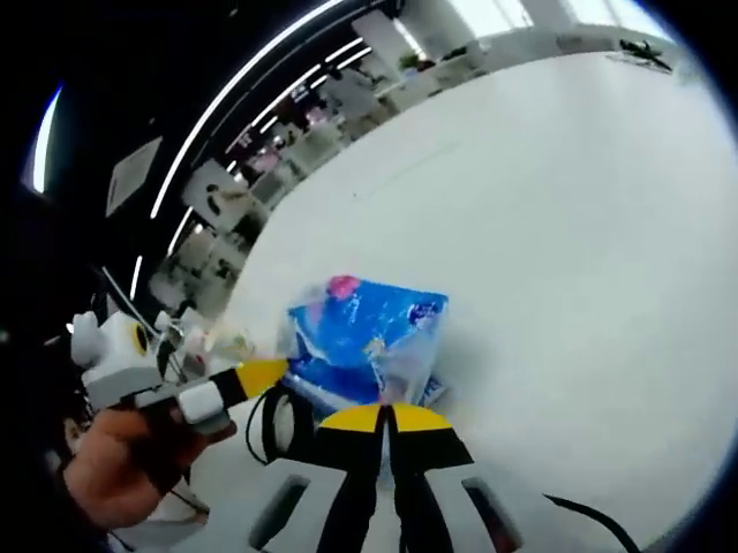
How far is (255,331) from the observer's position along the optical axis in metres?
0.410

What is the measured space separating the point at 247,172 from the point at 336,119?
4.409ft

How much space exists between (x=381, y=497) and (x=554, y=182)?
339mm

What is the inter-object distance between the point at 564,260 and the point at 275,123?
11.527 ft

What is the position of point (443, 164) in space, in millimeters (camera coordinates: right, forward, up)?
(104, 352, 202)

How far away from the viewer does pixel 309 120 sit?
96.32 inches

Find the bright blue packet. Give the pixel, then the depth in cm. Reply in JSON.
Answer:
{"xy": [367, 340], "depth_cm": 16.0}

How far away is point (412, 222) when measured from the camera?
30.4 centimetres

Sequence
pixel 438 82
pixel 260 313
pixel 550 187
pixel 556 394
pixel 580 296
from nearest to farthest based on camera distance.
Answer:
pixel 556 394 < pixel 580 296 < pixel 550 187 < pixel 260 313 < pixel 438 82

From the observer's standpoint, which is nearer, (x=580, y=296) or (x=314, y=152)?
(x=580, y=296)

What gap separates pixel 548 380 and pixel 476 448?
2.50 inches

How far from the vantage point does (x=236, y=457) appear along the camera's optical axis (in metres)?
0.243

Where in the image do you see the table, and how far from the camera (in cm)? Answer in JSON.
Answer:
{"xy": [577, 230], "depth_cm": 15.7}

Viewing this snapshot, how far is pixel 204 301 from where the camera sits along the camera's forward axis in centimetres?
365.7

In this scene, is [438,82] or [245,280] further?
[438,82]

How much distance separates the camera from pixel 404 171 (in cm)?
42.0

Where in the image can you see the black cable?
(277, 421)

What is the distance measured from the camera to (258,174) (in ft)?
8.582

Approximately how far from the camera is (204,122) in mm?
2507

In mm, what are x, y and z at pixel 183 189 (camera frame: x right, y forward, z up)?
(-3487, 3018, 1754)
